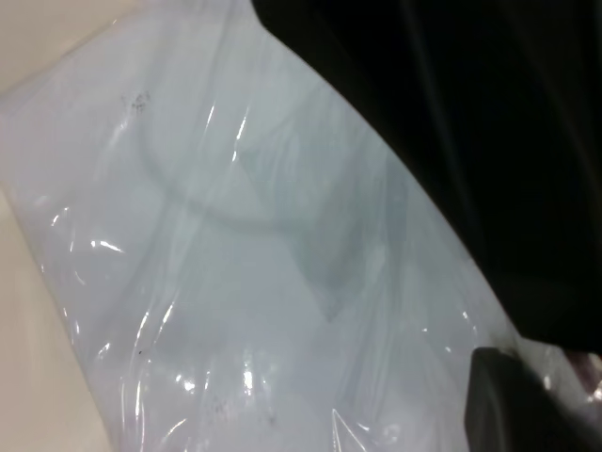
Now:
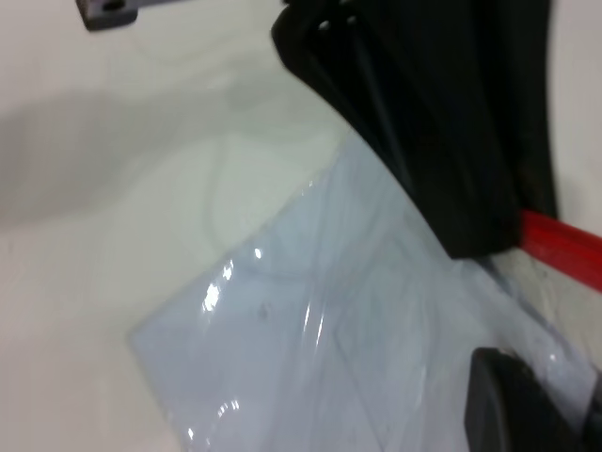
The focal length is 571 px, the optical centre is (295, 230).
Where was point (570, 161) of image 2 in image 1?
out of view
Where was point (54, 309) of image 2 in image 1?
out of view
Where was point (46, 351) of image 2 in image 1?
out of view
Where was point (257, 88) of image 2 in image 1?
out of view
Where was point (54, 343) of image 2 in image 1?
out of view
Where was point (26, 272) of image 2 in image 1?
out of view
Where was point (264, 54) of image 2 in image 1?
out of view
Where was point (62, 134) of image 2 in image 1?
out of view
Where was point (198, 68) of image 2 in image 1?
out of view
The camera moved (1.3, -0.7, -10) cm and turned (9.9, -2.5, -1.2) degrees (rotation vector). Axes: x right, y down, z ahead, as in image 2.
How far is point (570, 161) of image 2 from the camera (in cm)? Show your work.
Same point in image 1: out of view, so can't triangulate
Estimated depth ≈ 36.9 cm
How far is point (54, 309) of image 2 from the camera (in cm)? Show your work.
Same point in image 1: out of view, so can't triangulate
Estimated depth ≈ 41.2 cm
